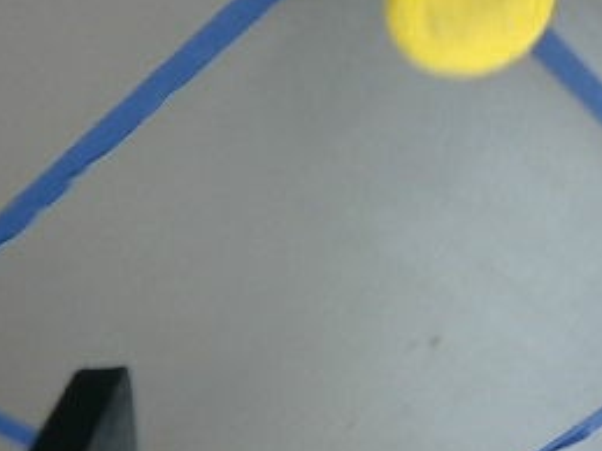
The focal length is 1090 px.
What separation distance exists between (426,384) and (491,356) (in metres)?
0.028

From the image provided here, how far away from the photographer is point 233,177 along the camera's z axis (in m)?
0.352

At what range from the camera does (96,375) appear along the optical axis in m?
0.143

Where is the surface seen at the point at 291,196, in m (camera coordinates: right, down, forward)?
(-0.003, -0.010, 0.359)

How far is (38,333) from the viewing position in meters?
0.386

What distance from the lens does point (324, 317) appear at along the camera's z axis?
1.302 feet

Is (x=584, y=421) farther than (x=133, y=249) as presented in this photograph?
Yes

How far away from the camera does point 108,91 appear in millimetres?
326

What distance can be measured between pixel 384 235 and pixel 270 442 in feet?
0.363

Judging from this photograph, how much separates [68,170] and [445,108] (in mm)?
119

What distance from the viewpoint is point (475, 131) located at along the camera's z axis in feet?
1.148

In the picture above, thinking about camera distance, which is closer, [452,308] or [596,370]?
[452,308]

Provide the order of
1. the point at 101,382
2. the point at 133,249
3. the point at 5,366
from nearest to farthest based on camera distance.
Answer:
the point at 101,382
the point at 133,249
the point at 5,366

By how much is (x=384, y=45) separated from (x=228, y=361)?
14.1 cm

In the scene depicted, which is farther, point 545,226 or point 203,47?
point 545,226

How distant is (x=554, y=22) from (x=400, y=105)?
0.178ft

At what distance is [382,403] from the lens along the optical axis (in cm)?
43.2

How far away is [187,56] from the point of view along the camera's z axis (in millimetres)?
321

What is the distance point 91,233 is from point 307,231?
0.232 feet

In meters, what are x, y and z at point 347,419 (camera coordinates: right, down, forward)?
(0.019, 0.076, 0.435)

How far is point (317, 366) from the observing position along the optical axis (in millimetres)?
413

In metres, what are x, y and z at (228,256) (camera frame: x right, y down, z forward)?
(-0.024, 0.010, 0.373)

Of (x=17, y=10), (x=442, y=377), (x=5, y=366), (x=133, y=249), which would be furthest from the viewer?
(x=442, y=377)
